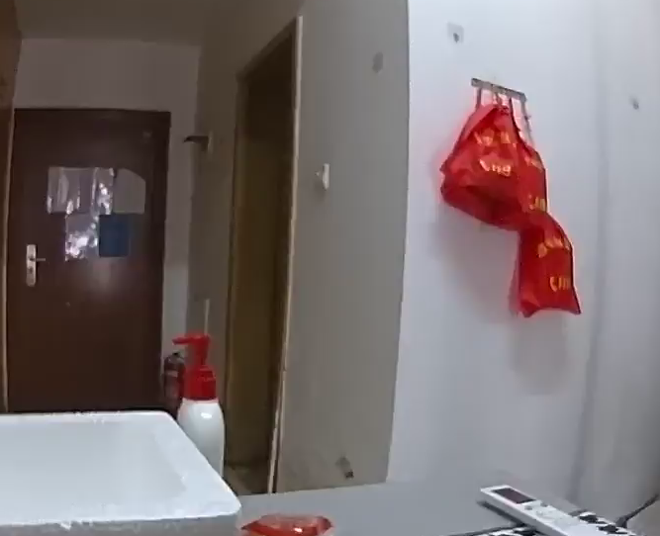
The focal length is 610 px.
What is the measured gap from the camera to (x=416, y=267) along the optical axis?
1.603 metres

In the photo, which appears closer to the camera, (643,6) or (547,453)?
(547,453)

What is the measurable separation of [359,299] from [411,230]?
30.9cm

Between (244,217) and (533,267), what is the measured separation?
5.376 feet

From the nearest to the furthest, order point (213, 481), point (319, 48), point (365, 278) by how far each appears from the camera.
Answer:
point (213, 481), point (365, 278), point (319, 48)

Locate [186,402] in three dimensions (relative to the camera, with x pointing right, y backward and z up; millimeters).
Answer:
(-115, -470, -107)

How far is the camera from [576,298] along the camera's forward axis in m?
1.733

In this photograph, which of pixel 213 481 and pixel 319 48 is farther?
pixel 319 48

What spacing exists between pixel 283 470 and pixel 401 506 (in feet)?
5.705

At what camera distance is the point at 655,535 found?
6.015ft

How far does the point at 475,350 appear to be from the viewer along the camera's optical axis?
1.688 m

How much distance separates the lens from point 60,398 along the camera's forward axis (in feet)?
11.856

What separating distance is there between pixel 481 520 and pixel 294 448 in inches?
65.68

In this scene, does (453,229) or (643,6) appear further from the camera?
(643,6)

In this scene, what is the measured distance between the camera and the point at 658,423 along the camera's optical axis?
2.097m

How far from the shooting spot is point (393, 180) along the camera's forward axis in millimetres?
1667

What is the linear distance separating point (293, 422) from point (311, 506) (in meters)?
1.633

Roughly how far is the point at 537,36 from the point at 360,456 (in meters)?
1.442

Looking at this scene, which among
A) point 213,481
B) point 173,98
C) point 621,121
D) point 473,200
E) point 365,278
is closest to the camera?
point 213,481

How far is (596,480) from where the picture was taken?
1.942m

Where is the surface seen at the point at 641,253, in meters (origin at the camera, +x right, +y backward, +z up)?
(1.127, -2.011, 0.105)

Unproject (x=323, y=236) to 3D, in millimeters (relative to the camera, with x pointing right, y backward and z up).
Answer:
(-22, -2083, 106)

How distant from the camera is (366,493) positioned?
0.678 m
